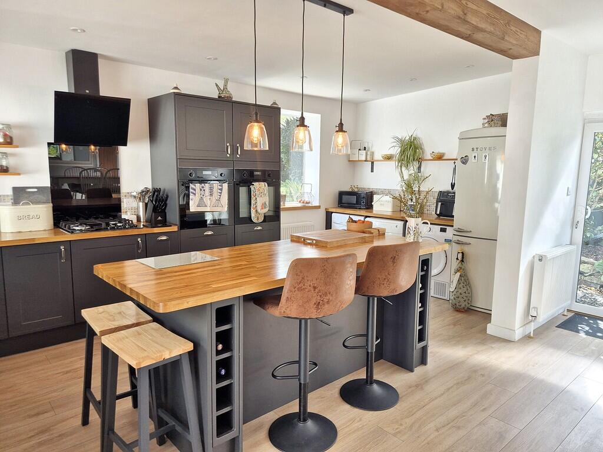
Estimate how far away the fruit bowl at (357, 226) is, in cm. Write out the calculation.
Opposite edges: (346, 226), (372, 227)
Physical size: about 23.2 cm
Apparent size = sqrt((372 - 346)^2 + (227 - 226)^2) = 26 px
Focal length: about 400 px
Depth = focal length * physical size / apparent size = 400 * 23.2 / 26 = 356.9 cm
